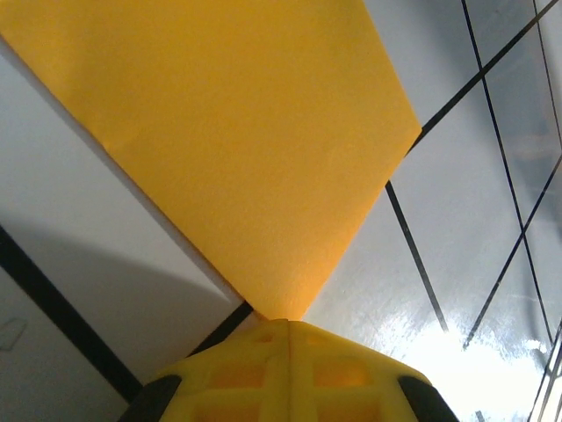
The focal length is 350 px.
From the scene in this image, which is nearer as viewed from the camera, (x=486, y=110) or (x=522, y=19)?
(x=486, y=110)

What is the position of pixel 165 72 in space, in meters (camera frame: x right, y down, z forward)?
(-0.025, -0.031, 0.077)

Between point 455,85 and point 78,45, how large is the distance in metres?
0.152

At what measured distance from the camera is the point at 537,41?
0.225 meters

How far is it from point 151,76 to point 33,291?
0.048 m

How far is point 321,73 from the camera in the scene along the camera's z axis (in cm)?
10.6

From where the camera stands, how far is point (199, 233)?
0.082 m

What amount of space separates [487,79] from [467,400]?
160mm

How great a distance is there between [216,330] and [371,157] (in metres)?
0.075

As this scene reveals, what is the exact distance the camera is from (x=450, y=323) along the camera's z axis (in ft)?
0.503

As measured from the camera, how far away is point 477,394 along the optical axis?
0.169 metres

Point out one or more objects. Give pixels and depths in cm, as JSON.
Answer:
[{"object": "paper", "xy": [246, 149], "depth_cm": 9.0}]

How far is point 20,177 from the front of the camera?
0.200 ft

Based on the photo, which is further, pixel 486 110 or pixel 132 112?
pixel 486 110

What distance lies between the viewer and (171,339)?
0.078 metres

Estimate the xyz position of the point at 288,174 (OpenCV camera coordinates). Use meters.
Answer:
(0.003, -0.011, 0.098)

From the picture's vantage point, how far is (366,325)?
0.117m

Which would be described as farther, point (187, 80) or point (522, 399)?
point (522, 399)
